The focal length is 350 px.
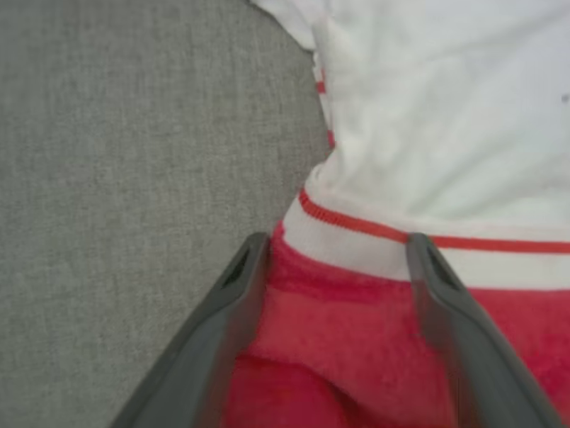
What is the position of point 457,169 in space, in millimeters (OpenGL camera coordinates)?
(52, 14, -98)

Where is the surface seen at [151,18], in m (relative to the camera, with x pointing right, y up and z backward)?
(-0.042, 0.062, -0.116)

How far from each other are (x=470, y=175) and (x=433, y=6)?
0.179 ft

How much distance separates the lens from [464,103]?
0.327 ft

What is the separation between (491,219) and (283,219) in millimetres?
65

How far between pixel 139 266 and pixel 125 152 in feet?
0.118

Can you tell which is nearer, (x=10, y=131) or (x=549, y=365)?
(x=549, y=365)

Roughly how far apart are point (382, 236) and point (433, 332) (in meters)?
0.033

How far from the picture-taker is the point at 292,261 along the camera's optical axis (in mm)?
105

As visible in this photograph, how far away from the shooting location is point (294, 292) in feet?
0.344

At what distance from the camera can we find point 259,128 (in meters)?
0.113

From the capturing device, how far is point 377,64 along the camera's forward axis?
10.4 cm

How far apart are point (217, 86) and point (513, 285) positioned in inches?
4.38

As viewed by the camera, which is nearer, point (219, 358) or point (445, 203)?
point (219, 358)

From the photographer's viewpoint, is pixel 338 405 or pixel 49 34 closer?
pixel 338 405

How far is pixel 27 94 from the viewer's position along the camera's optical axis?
0.119m

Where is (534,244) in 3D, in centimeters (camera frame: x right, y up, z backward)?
(7.7, -0.9, -9.7)

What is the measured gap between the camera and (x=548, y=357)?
0.091 metres

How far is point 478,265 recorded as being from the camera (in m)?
0.098

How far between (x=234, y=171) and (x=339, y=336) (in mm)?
60

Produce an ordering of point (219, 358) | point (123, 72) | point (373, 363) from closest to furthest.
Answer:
point (219, 358) < point (373, 363) < point (123, 72)

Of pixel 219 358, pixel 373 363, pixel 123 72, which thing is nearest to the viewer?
pixel 219 358

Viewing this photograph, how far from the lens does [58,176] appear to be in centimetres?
11.7
